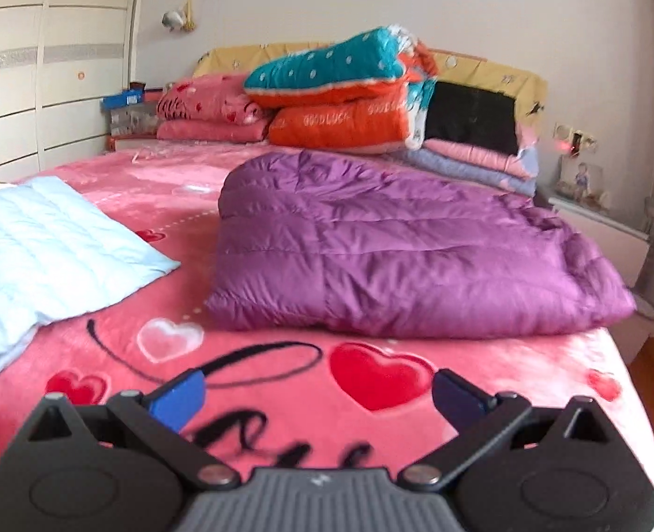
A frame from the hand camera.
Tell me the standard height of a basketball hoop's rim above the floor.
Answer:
10 feet (about 3.05 m)
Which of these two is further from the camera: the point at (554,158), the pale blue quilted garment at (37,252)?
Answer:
The point at (554,158)
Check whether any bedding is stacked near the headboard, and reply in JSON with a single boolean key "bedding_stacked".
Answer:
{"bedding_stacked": true}
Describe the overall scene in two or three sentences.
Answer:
A bedroom is seen from behind a dark gripper, with a bed covered in a pink spread printed with hearts and black lettering. A puffy purple quilted item lies across the middle and a pale blue one is at the left, while colourful folded bedding and pillows are piled near the yellow headboard. White furniture stands on both sides of the bed against a pale wall.
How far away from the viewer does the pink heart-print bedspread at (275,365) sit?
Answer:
0.242 m
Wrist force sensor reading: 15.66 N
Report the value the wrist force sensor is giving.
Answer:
The wrist force sensor reads 15.66 N.
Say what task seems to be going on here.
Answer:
The gripper seems to be used for folding or tidying the quilted items on the bed.
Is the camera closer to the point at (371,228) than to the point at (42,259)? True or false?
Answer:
False
